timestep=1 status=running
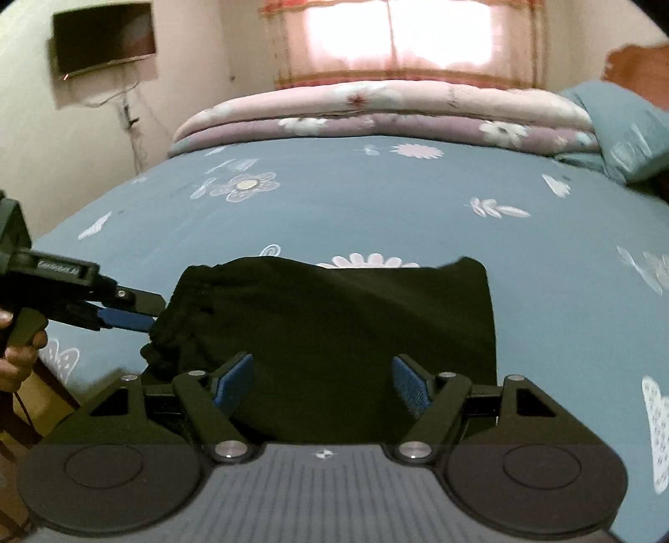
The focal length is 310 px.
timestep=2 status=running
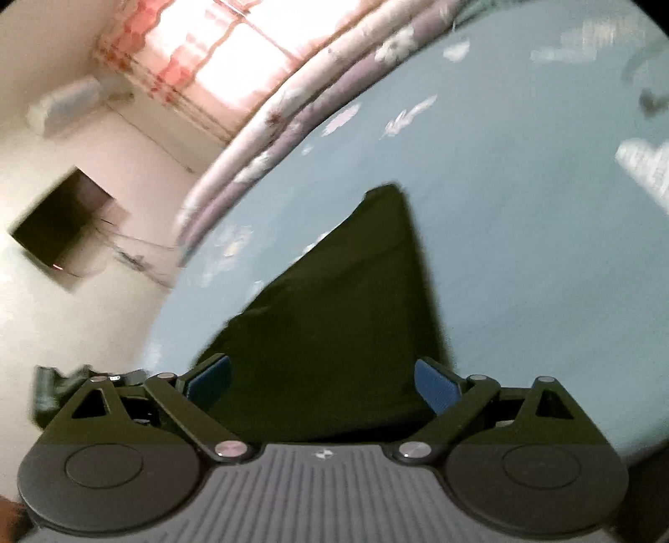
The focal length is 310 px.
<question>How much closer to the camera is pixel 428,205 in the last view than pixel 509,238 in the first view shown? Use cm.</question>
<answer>12.4 centimeters</answer>
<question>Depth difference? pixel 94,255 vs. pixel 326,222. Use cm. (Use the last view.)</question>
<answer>approx. 112.3 centimeters</answer>
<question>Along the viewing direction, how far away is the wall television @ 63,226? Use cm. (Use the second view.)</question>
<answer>approx. 135.7 centimeters</answer>
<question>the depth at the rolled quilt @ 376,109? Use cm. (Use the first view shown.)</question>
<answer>approx. 93.7 centimeters</answer>
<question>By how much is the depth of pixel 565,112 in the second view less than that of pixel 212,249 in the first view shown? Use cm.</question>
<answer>28.3 centimeters</answer>
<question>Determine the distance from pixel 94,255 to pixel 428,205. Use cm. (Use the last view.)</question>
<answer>approx. 205.0 centimeters</answer>
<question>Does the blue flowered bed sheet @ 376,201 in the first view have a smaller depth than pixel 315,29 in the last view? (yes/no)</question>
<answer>yes</answer>
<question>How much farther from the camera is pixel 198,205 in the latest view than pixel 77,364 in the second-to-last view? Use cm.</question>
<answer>102.5 centimeters</answer>
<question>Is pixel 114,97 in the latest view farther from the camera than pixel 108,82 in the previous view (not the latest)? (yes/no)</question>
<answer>yes</answer>
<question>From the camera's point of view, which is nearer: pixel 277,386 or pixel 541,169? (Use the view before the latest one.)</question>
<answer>pixel 277,386</answer>
